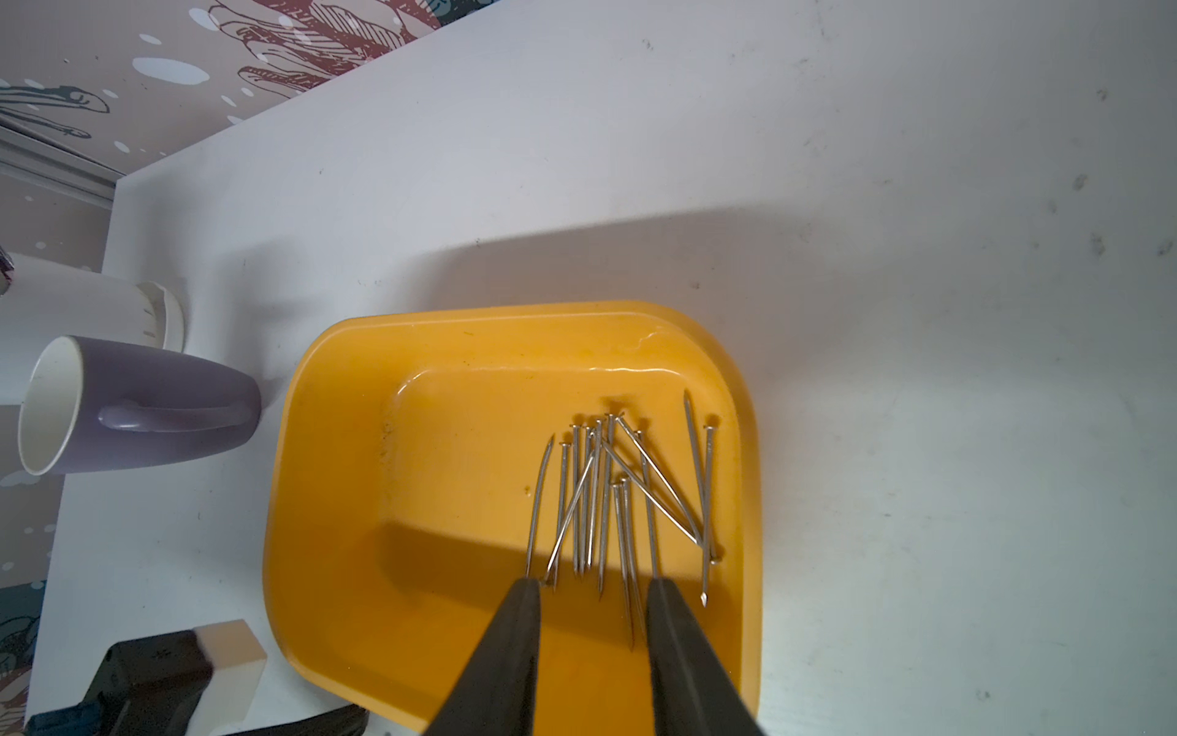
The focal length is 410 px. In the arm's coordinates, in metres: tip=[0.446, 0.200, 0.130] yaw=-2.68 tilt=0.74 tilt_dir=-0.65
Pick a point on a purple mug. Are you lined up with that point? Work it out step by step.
Purple mug: pixel (120, 405)
Spot straight below the gripper: (681, 522)
Gap right in the image ≈ -0.319 m
Gap up in the image ≈ 0.052 m
Image right, in the arm's axes = (cos(yaw), sin(yaw)) = (cos(-2.68), sin(-2.68)) = (-0.895, -0.445)
Image up, in the arm's axes = (-sin(yaw), cos(yaw)) = (0.445, -0.895)
Move = gap right × image right + gap up × image up = -0.319 × (-0.895, -0.445) + 0.052 × (0.445, -0.895) = (0.309, 0.095) m
Target = tip + move = (0.446, 0.200) + (0.309, 0.095) = (0.755, 0.295) m
Distance to move = √(0.309² + 0.095²) = 0.323 m
Lined up (within 0.02 m)? 0.323 ≥ 0.02, so no
